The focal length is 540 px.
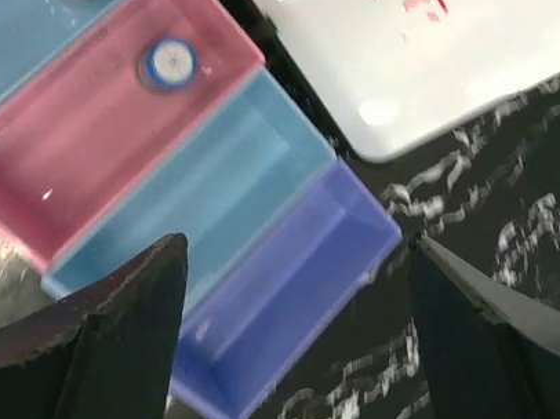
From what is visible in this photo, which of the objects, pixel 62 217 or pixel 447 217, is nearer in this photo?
pixel 62 217

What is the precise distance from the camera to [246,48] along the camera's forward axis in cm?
30.9

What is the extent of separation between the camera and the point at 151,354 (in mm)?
117

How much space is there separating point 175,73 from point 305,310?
180mm

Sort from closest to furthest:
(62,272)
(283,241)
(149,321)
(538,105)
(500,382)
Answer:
(500,382), (149,321), (62,272), (283,241), (538,105)

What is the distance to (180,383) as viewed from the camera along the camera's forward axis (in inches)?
12.55

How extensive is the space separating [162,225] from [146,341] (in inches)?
10.38

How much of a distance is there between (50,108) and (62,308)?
274 millimetres

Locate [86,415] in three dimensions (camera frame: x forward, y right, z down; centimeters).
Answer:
(8.5, -2.9, 3.1)

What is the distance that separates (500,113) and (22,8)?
1.243 feet

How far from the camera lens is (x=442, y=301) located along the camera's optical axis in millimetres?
115

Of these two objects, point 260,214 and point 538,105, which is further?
point 538,105

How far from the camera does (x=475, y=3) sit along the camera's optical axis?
1.063 ft

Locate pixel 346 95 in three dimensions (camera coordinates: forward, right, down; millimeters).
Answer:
(367, 46, -78)

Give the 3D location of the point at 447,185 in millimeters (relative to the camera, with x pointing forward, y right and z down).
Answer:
(457, 144, -21)

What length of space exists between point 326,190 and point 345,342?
0.423ft

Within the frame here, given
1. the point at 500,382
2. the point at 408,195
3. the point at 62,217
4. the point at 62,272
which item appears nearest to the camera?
the point at 500,382

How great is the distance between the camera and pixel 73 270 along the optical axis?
33.4cm

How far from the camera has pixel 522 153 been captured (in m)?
0.48

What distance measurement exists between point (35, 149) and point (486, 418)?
1.044 feet

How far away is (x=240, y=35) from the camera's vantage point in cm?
30.3

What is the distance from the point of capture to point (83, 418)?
0.08 m

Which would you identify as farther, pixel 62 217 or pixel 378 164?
pixel 378 164
